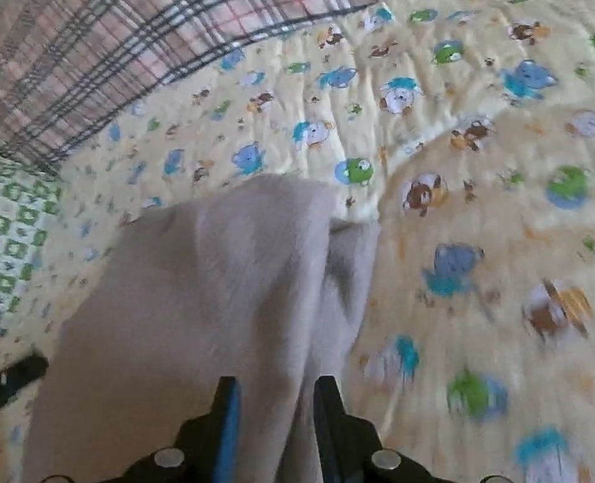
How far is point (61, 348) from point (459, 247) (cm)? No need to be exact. 27 centimetres
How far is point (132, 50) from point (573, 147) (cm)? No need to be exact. 50 centimetres
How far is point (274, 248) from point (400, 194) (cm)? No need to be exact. 9 centimetres
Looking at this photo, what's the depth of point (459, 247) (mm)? 185 millimetres
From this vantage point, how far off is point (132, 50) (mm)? 434 millimetres
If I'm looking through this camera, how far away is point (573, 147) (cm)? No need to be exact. 16 centimetres
